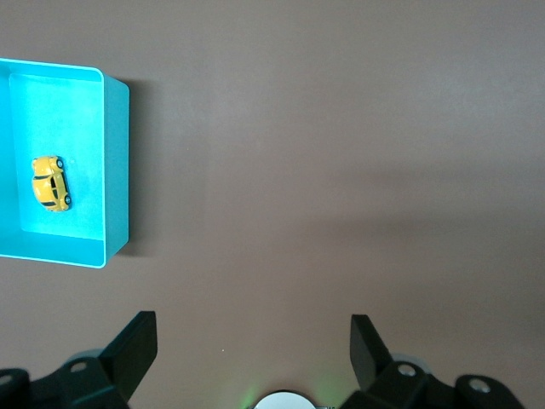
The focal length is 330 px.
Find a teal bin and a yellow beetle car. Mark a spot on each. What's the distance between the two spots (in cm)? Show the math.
Teal bin: pixel (63, 111), depth: about 60.5 cm
Yellow beetle car: pixel (48, 181), depth: about 59.7 cm
Offset in the image plane: about 13.2 cm
Depth offset = 60.5 - 59.7 = 0.8 cm
Distance = sqrt(offset in the image plane^2 + depth offset^2) = sqrt(13.2^2 + 0.8^2) = 13.2 cm
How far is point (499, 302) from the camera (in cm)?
64.1
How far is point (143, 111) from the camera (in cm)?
59.5
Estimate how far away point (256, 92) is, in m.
0.577
